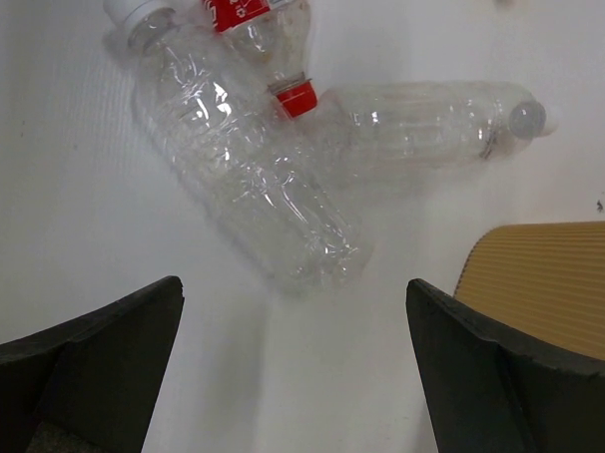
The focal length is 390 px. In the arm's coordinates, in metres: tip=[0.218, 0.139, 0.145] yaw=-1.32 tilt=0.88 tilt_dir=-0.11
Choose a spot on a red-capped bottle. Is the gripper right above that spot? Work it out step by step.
Red-capped bottle: at (269, 30)
Going straight down, the gripper lands at: (224, 252)
Error right in the image ≈ 0.020 m
Error up in the image ≈ 0.139 m
Image right, in the arm's axes = (cos(yaw), sin(yaw)) = (cos(-1.32), sin(-1.32)) = (0.248, -0.969)
Image up, in the arm's axes = (-sin(yaw), cos(yaw)) = (0.969, 0.248)
Move = error right · image right + error up · image up = 0.020 · (0.248, -0.969) + 0.139 · (0.969, 0.248) = (0.140, 0.015) m
New position = tip + move = (0.218, 0.139) + (0.140, 0.015) = (0.358, 0.154) m
Distance to move = √(0.140² + 0.015²) = 0.141 m
Lined up (within 0.02 m)? 0.141 ≥ 0.02, so no
